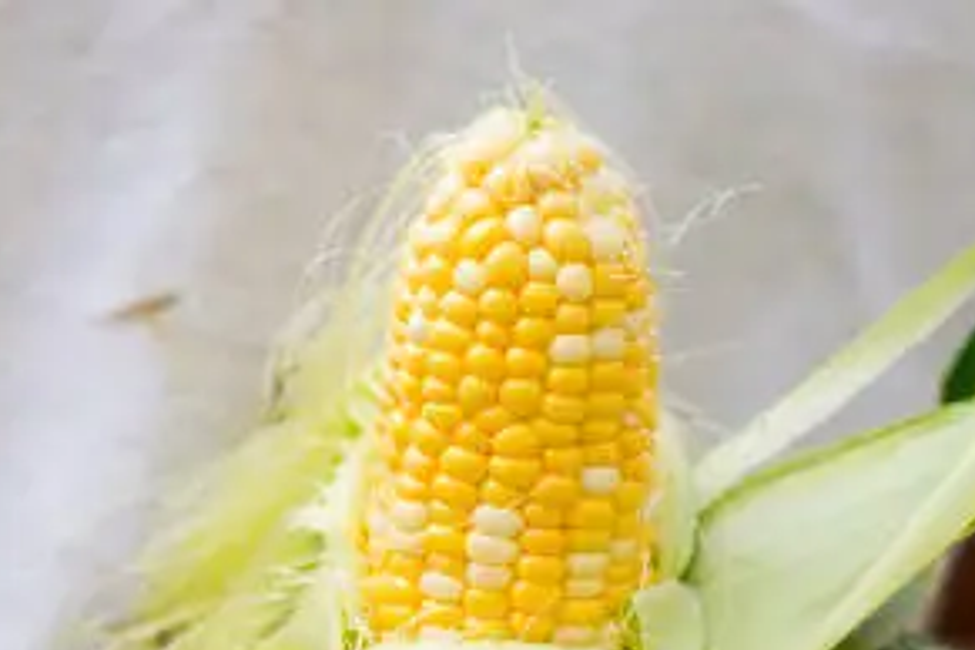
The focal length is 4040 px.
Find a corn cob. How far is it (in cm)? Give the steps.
Pixel: (514, 403)
Opposite edges: (494, 638), (541, 135)
Size in the image = sqrt((541 - 494)**2 + (638 - 135)**2) = 505 px
Physical size ~ 8.7 cm
Distance = focal length * physical size / size in the image = 4040 * 8.7 / 505 = 69.6 cm
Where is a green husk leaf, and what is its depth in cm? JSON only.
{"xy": [906, 490], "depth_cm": 73.1}
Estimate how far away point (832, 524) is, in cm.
73.4
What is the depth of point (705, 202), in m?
0.831
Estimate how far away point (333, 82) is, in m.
0.798
